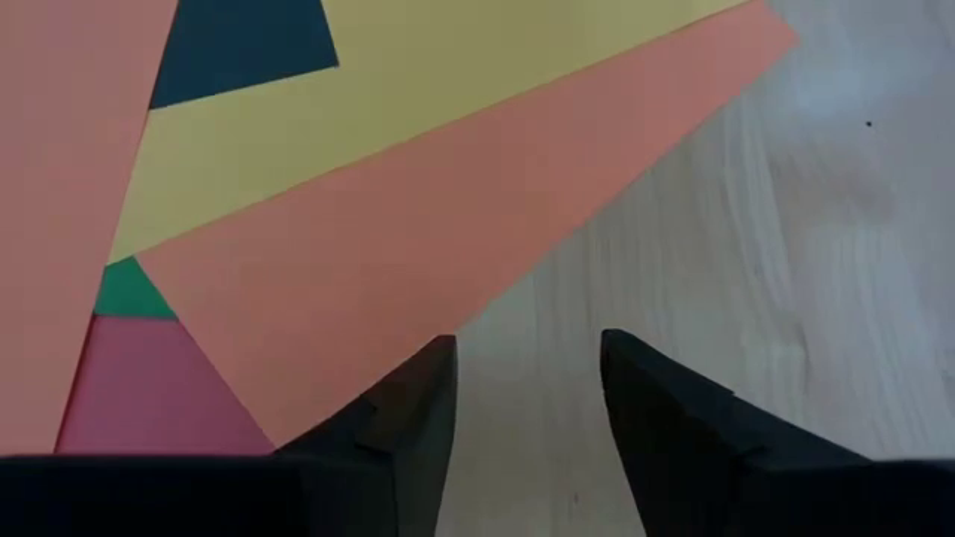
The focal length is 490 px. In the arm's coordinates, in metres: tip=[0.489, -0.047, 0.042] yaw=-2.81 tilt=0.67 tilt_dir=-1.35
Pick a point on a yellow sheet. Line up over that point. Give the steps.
Yellow sheet: at (439, 57)
Where the gripper would land: (503, 370)
Error right in the picture ~ -0.021 m
Error up in the picture ~ 0.107 m
Picture right, in the arm's axes = (cos(yaw), sin(yaw)) = (cos(-2.81), sin(-2.81)) = (-0.946, -0.326)
Picture up, in the arm's axes = (-sin(yaw), cos(yaw)) = (0.326, -0.946)
Move = error right * picture right + error up * picture up = -0.021 * (-0.946, -0.326) + 0.107 * (0.326, -0.946) = (0.055, -0.094) m
Target = tip + move = (0.489, -0.047) + (0.055, -0.094) = (0.544, -0.141) m
Length of the move = sqrt(0.055**2 + (-0.094)**2) = 0.109 m
Lined up before moving (within 0.02 m)? 0.109 >= 0.02, so no
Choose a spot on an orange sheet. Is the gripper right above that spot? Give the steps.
Orange sheet: at (314, 285)
Where the gripper would land: (503, 370)
Error right in the picture ~ -0.057 m
Error up in the picture ~ 0.024 m
Picture right, in the arm's axes = (cos(yaw), sin(yaw)) = (cos(-2.81), sin(-2.81)) = (-0.946, -0.326)
Picture up, in the arm's axes = (-sin(yaw), cos(yaw)) = (0.326, -0.946)
Move = error right * picture right + error up * picture up = -0.057 * (-0.946, -0.326) + 0.024 * (0.326, -0.946) = (0.062, -0.004) m
Target = tip + move = (0.489, -0.047) + (0.062, -0.004) = (0.551, -0.051) m
Length of the move = sqrt(0.062**2 + (-0.004)**2) = 0.062 m
Lined up (within 0.02 m)? 0.062 >= 0.02, so no
